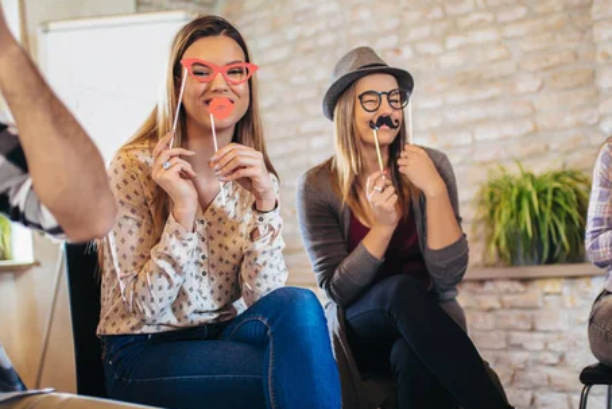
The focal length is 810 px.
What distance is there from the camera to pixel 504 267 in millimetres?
3484

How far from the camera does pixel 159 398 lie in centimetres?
151

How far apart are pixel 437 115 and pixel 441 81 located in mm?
179

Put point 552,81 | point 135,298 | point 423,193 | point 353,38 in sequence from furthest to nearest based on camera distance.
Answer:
point 353,38 → point 552,81 → point 423,193 → point 135,298

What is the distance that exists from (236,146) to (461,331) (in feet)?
2.28

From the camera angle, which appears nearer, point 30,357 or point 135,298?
point 135,298

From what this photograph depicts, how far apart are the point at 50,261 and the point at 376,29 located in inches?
84.7

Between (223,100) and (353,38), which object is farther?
(353,38)

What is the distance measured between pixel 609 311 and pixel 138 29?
2.69m

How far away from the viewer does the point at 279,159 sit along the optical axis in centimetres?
499

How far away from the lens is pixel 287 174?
16.3 feet

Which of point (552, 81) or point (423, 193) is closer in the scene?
point (423, 193)

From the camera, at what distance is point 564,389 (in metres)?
3.29

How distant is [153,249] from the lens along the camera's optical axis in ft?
5.18

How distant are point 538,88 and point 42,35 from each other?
7.94ft

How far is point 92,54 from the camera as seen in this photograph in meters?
3.87

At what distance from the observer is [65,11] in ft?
14.2

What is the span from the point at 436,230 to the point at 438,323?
34 centimetres

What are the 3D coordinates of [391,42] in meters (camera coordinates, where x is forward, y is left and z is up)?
(4.48, -0.48, 0.90)

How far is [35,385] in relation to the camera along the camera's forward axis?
3.97 metres

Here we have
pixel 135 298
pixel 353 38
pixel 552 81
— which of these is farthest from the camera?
pixel 353 38

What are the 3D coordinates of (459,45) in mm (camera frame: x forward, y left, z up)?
(4222, -805, 837)

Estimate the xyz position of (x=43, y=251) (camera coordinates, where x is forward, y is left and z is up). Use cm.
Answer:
(410, 131, -24)
